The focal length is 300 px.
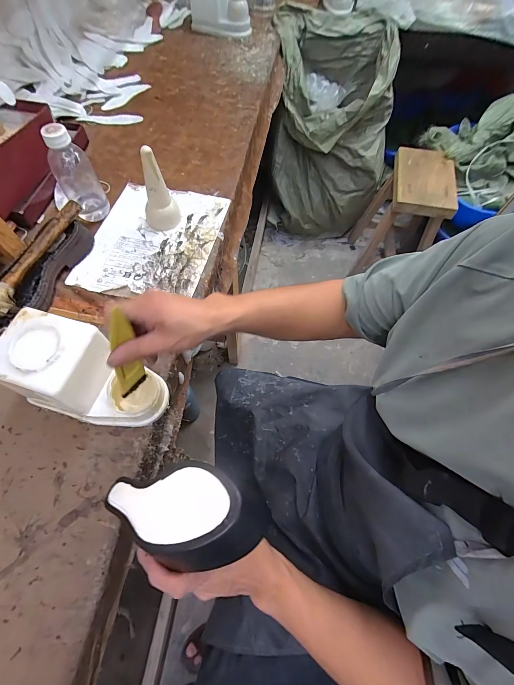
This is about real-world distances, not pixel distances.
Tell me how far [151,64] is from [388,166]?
106.3cm

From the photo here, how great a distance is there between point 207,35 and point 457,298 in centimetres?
125.0

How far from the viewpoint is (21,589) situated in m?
0.329

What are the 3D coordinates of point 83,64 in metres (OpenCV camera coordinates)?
(-0.504, -0.795, 0.893)

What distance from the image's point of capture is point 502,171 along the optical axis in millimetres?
1201

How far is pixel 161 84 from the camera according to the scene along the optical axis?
0.900 meters

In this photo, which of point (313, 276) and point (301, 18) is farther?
point (313, 276)

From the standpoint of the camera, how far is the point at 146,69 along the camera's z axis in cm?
94.3

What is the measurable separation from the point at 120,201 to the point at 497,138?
4.337ft

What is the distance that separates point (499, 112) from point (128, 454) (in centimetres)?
159.3

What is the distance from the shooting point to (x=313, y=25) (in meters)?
1.066

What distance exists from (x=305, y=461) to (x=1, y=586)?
17.35 inches

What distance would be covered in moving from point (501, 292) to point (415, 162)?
43.68 inches

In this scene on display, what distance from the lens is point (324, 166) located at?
4.047 feet

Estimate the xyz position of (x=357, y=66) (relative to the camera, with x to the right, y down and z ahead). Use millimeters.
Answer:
(350, -960, 1132)

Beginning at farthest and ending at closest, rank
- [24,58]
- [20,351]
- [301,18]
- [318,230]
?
[318,230], [301,18], [24,58], [20,351]

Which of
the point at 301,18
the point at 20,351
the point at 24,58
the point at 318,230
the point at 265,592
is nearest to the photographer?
the point at 265,592

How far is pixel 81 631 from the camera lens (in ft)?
1.033

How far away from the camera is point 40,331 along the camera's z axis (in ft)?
1.208

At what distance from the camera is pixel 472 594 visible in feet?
0.671

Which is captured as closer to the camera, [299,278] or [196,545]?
[196,545]

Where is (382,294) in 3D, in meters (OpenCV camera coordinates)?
(0.148, -0.054, 0.370)

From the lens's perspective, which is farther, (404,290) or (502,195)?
(502,195)
